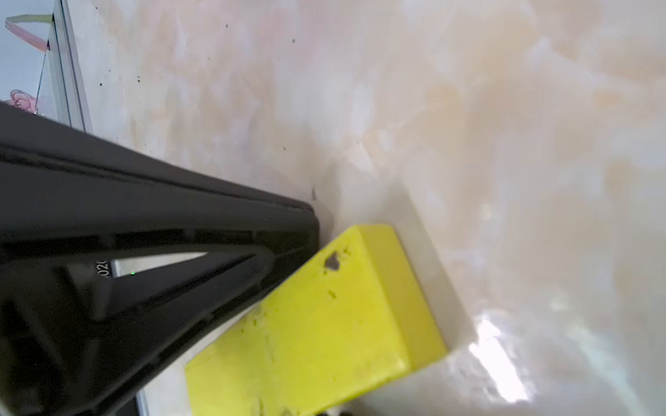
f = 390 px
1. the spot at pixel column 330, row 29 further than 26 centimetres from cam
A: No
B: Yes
A
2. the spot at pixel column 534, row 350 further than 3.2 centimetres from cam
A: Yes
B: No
A
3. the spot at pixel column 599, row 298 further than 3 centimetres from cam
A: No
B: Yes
B
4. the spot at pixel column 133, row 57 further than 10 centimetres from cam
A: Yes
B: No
A
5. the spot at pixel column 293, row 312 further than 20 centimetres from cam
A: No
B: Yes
A
